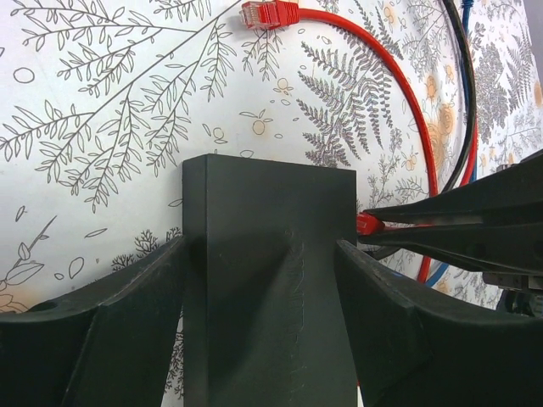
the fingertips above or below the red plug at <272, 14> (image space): below
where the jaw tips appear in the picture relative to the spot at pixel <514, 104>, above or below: below
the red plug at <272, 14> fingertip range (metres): 0.13
